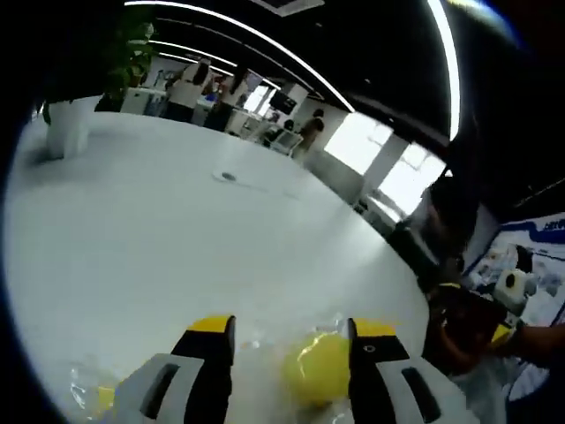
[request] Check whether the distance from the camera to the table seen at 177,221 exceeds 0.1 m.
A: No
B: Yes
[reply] B
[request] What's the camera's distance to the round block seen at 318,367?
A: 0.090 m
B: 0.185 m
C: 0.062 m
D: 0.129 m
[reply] D
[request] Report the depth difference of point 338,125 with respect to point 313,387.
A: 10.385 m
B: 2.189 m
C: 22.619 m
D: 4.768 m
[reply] D
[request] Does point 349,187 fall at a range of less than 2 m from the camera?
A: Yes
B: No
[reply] A
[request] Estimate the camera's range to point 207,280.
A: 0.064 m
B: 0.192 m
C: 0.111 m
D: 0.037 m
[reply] B
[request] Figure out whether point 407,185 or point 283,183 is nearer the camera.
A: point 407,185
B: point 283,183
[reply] B
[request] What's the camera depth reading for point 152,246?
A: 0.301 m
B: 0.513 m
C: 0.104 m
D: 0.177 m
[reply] D
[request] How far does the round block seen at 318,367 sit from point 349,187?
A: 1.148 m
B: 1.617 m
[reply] A
